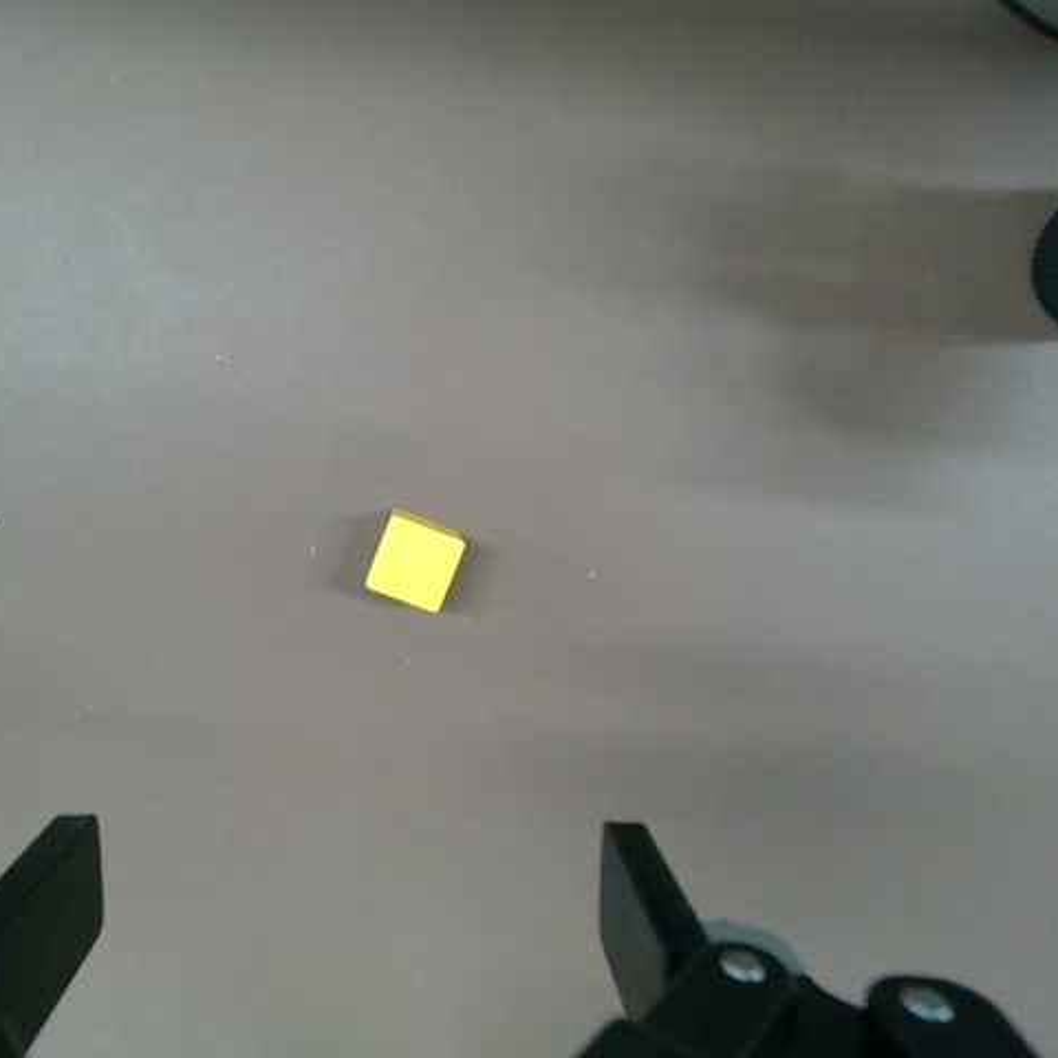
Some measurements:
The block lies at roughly 54 cm from the camera.
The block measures 5 cm across.
